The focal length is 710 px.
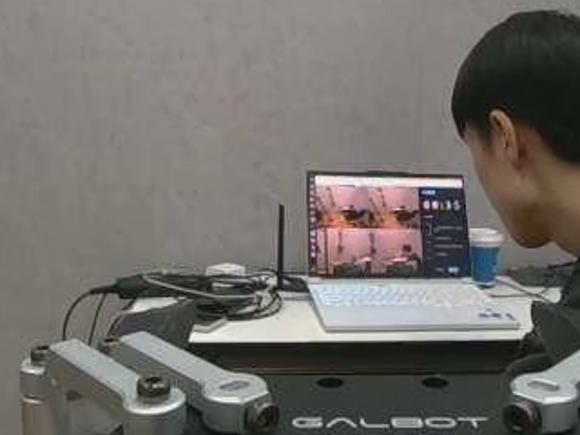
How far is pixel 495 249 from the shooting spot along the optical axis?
1575 mm

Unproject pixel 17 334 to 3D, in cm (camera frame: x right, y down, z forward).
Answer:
(-61.5, 26.1, 167.4)

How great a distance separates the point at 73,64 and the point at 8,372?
0.704m

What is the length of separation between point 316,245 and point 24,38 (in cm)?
80.2

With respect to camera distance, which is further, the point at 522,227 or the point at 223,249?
the point at 223,249

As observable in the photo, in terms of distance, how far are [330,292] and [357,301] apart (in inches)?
2.55

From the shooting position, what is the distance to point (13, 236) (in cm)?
164.6

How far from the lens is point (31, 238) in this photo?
1649 millimetres

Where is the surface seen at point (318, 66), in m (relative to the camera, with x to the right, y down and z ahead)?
(0.068, -0.359, 1.654)

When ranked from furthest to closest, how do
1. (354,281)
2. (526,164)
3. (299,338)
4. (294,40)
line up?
(294,40)
(354,281)
(299,338)
(526,164)

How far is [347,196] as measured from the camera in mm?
1510

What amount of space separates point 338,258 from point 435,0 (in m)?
0.680

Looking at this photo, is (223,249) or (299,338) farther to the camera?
(223,249)

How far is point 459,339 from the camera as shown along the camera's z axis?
1.210 meters

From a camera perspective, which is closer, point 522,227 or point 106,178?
point 522,227

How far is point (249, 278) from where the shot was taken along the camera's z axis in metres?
1.523

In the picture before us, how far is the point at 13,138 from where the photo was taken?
1.617 m

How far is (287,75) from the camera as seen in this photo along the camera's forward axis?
1.650m

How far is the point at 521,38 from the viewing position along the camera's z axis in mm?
727

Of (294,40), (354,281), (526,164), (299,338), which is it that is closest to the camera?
(526,164)

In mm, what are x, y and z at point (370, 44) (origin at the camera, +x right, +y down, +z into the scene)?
(194, -414, 1658)

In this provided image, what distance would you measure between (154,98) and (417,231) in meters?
0.666

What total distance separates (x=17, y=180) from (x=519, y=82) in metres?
1.247
